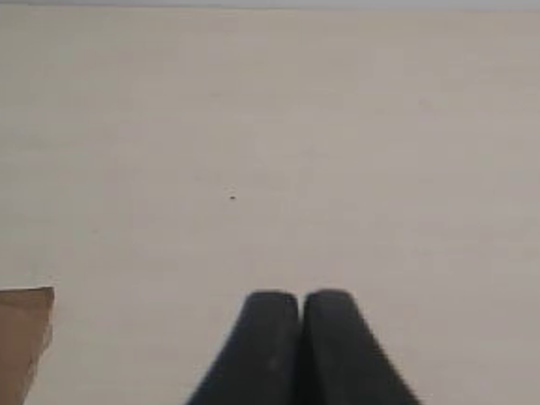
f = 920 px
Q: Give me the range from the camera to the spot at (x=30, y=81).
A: ~0.617 m.
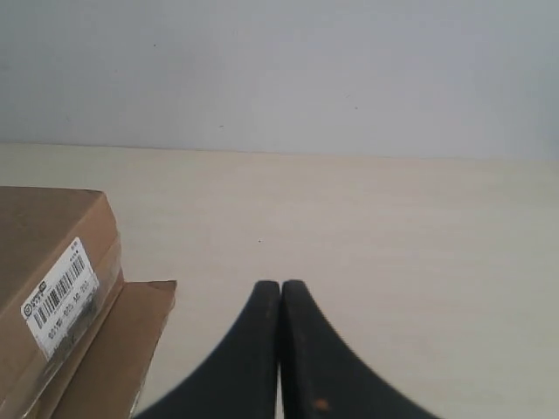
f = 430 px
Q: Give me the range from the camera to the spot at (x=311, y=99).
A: ~0.674 m.
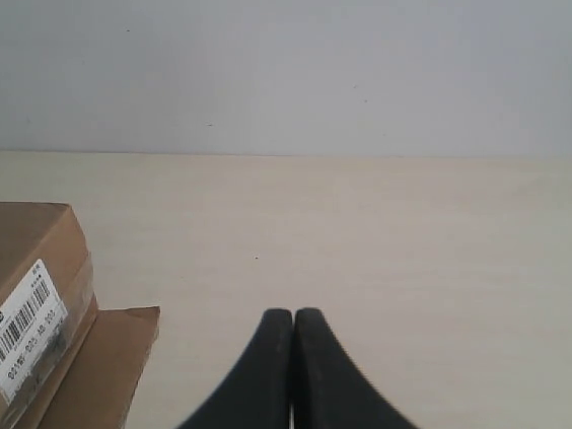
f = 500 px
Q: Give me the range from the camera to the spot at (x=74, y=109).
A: ~0.694 m.
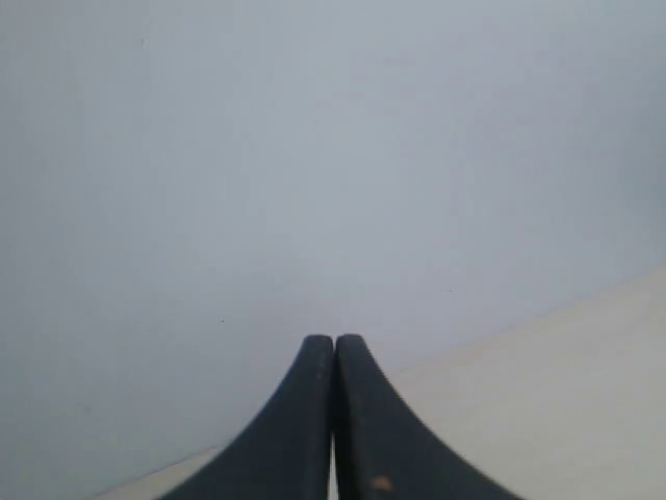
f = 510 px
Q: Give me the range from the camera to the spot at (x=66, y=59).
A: ~0.514 m.
